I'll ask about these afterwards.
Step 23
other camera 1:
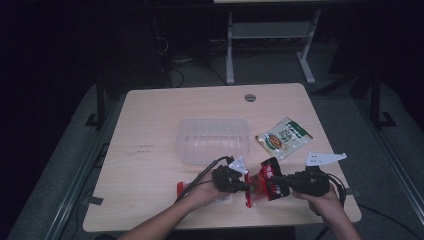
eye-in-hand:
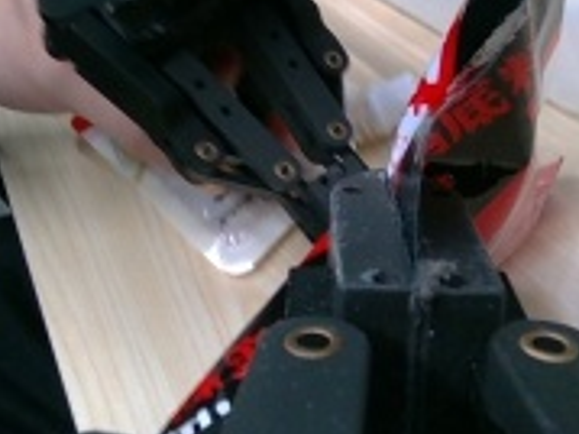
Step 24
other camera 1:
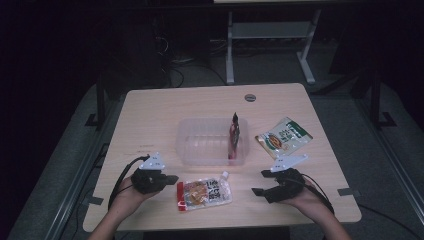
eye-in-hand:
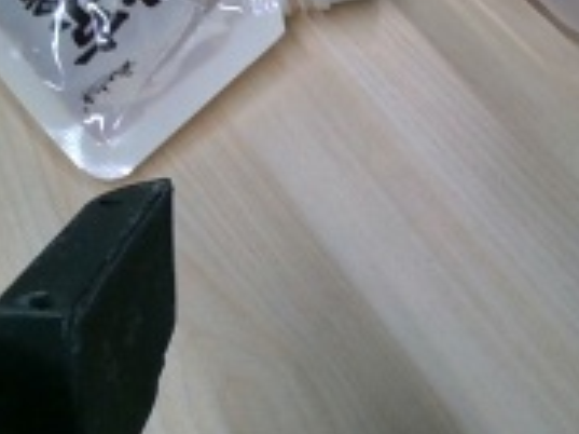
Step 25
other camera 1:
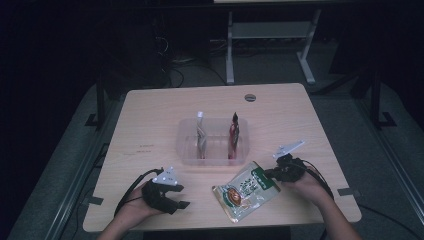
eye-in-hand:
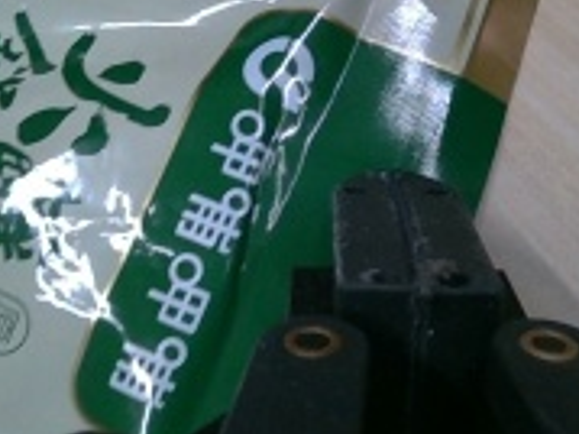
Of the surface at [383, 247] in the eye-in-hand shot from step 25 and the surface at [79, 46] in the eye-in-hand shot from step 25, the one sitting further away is the surface at [79, 46] in the eye-in-hand shot from step 25.
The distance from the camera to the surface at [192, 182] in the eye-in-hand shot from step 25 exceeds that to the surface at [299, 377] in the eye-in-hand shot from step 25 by 0.035m.
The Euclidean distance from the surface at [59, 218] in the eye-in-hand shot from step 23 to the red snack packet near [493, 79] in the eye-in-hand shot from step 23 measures 0.260m.
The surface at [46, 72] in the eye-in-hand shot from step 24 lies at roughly 0.192m from the camera.
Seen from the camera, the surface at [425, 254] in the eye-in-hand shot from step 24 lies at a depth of 0.161m.
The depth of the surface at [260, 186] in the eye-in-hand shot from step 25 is 0.099m.
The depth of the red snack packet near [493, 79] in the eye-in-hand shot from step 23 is 0.095m.
